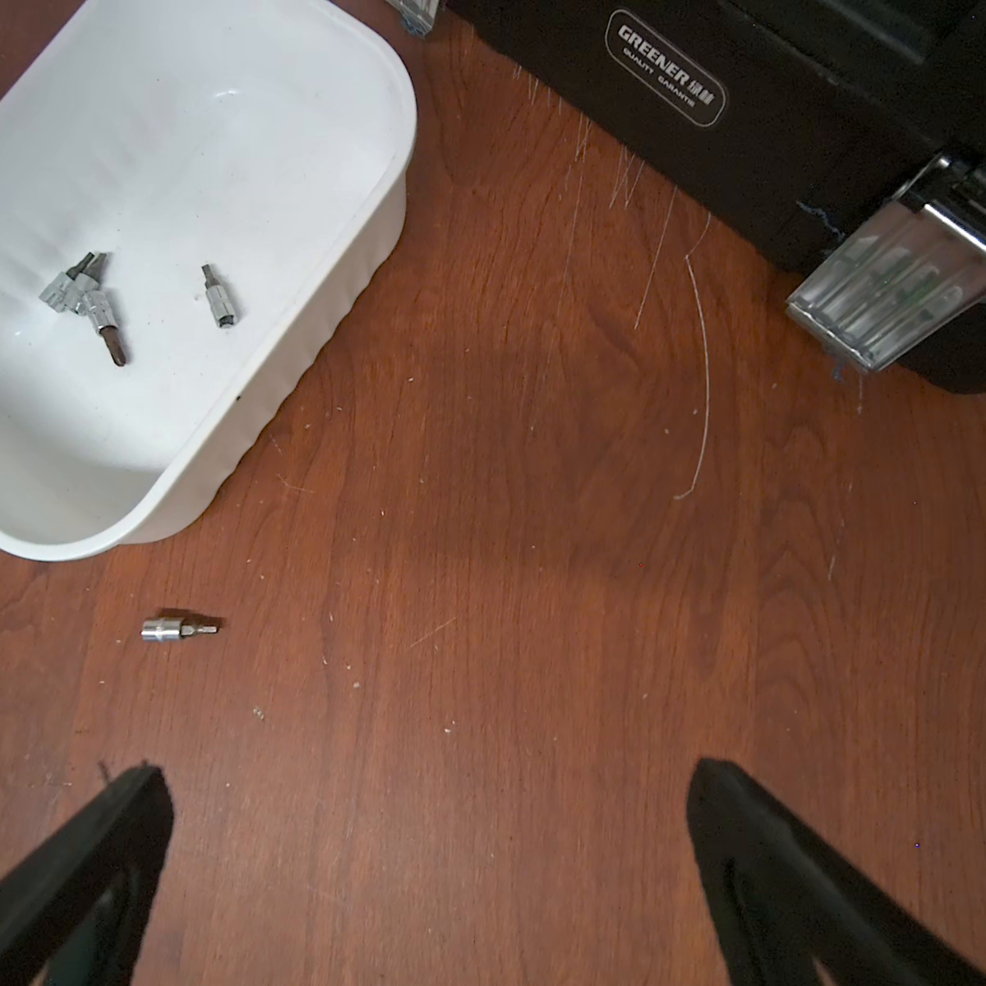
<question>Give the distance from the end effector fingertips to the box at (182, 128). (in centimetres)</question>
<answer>33.5 cm.</answer>
